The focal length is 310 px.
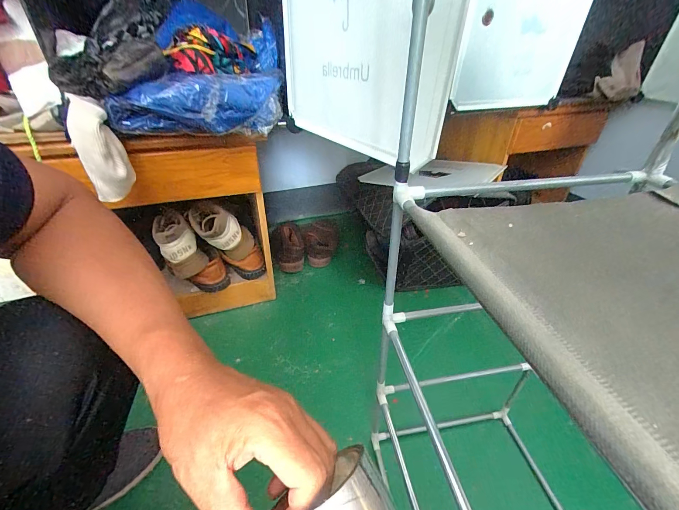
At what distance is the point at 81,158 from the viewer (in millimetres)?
493

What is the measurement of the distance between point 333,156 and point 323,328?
658 mm

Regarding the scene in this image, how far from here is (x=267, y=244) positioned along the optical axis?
2.859 feet

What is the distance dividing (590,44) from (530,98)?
242mm

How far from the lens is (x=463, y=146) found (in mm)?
1048

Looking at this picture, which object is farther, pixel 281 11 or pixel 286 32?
pixel 286 32

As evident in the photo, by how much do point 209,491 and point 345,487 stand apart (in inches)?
3.33

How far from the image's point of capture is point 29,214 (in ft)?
0.865

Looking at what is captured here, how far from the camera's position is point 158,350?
23.8 cm

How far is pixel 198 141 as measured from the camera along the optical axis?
600 millimetres

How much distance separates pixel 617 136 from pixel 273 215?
1249mm

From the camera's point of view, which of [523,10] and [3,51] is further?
[3,51]

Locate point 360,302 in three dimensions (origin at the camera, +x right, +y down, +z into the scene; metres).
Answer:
(0.061, 0.141, 0.920)

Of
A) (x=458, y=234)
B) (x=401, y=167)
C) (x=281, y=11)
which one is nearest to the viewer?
(x=458, y=234)

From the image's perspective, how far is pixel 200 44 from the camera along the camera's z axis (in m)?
0.564

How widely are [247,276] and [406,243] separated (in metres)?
0.443

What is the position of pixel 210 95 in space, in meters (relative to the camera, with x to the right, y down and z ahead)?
(-0.203, -0.250, 0.490)

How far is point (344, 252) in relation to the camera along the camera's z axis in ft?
3.485

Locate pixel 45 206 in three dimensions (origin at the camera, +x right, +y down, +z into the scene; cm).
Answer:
(-25.6, -4.2, 27.1)

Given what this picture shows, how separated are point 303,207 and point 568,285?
3.759 ft

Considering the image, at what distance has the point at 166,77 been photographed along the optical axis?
49.6 cm

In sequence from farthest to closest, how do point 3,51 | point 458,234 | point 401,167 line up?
point 3,51 → point 401,167 → point 458,234

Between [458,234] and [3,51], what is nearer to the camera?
[458,234]
